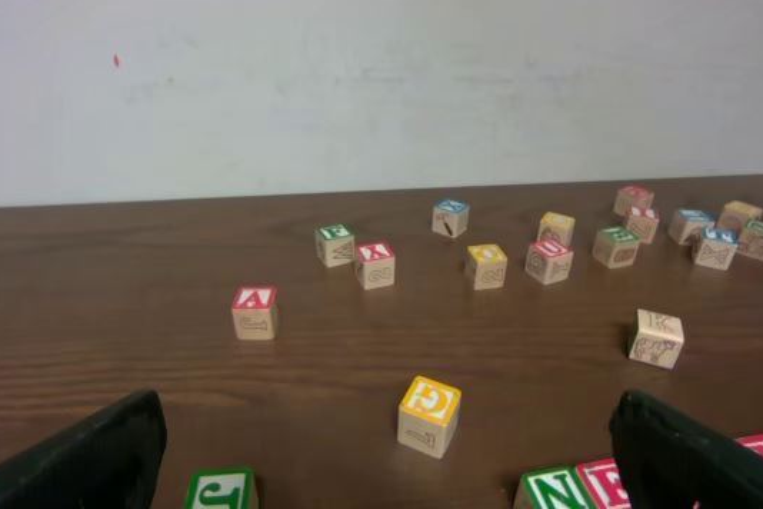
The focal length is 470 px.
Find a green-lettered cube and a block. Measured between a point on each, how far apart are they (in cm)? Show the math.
Green-lettered cube: pixel (220, 489), depth ≈ 22.7 cm
Block: pixel (430, 403), depth ≈ 27.6 cm
Difference in the image plane ≈ 11.1 cm
Depth difference = 27.6 - 22.7 = 4.9 cm
Straight-line distance = √(difference in the image plane² + depth difference²) = √(11.1² + 4.9²) = 12.1 cm
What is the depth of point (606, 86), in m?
0.601
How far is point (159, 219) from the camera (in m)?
0.548
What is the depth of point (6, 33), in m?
0.486
